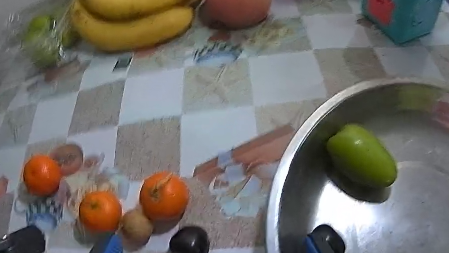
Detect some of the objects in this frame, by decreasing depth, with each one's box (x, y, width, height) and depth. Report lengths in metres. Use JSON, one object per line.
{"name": "green fruit", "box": [24, 15, 31, 25], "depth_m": 0.412}
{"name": "green fruit", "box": [23, 33, 39, 36], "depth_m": 0.359}
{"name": "small brown longan", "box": [120, 208, 33, 37], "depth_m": 0.221}
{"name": "green fruit", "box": [326, 124, 71, 64], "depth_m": 0.196}

